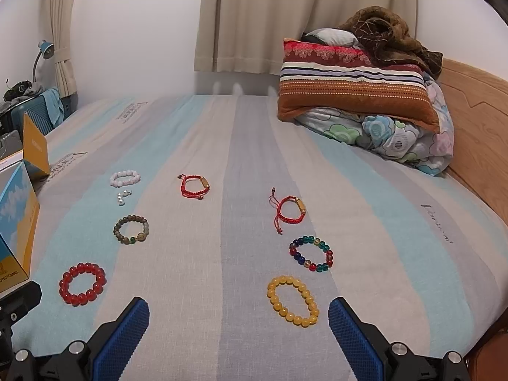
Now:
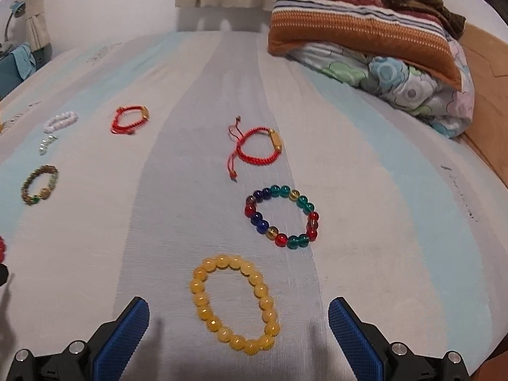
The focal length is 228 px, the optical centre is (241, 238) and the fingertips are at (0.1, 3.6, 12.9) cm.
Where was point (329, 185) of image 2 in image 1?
[338, 232]
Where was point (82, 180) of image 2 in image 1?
[173, 230]
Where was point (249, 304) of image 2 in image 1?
[300, 301]
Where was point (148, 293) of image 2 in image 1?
[242, 299]
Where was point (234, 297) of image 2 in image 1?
[292, 298]
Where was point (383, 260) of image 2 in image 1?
[377, 275]
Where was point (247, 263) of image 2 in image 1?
[296, 279]
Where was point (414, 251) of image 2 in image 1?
[398, 268]
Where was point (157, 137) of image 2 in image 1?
[222, 202]
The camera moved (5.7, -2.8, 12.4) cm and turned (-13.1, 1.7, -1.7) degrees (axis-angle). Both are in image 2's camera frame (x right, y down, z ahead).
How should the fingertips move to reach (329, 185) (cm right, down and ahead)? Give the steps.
In image 1: (338, 232)
Lens distortion: small
With the camera's turn undone = (338, 232) rotated by (13.1, -1.7, 1.7) degrees = (334, 182)
Disparity in x = 334 − 329 = 5 px, too small to triangulate
Depth by eye ≈ 22.4 cm
Right of the camera ≈ 9.4 cm
Down from the camera ≈ -5.6 cm
Offset = (right, down, depth) − fingertips = (9.4, -5.6, 22.4) − (0.1, 3.6, 12.9) = (9.3, -9.2, 9.5) cm
Would the fingertips close on that exact spot? no
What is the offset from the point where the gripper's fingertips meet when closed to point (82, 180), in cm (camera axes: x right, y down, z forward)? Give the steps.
In image 1: (173, 230)
Lens distortion: too large to triangulate
Depth by eye ≈ 19.3 cm
Right of the camera ≈ -16.8 cm
Down from the camera ≈ -6.1 cm
Offset = (right, down, depth) − fingertips = (-16.8, -6.1, 19.3) − (0.1, 3.6, 12.9) = (-16.9, -9.7, 6.4) cm
Would the fingertips close on that exact spot? no
